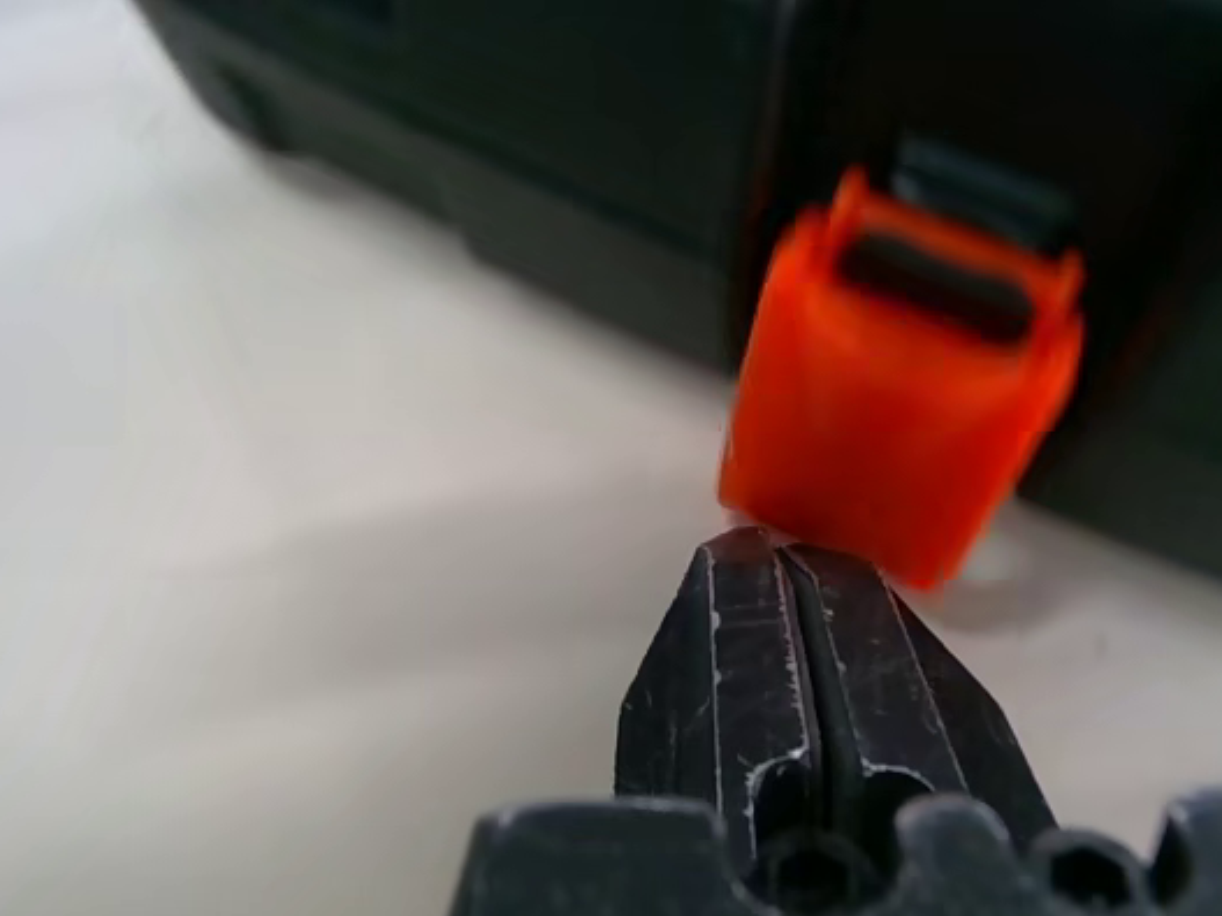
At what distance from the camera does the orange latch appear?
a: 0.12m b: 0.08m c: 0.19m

b

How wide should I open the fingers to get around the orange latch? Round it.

0.03m

